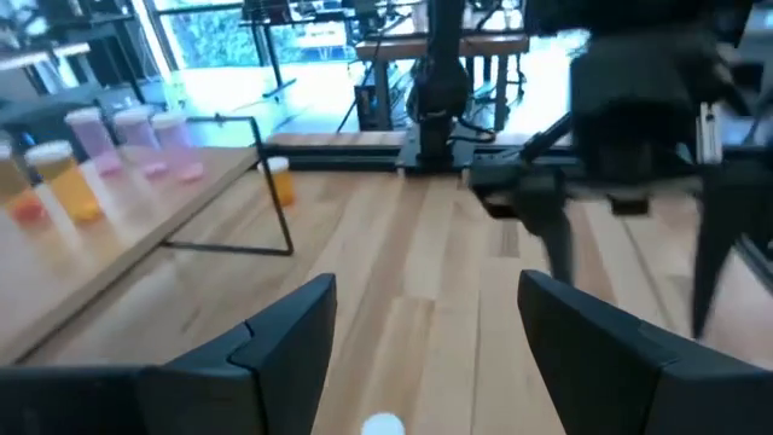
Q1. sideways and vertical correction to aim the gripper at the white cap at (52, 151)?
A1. left: 0.261 m / up: 0.006 m

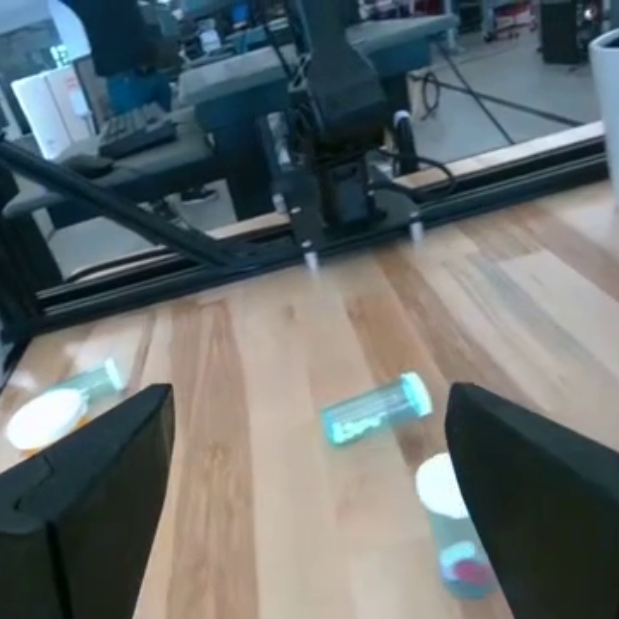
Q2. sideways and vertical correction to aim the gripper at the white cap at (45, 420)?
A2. left: 0.137 m / down: 0.116 m

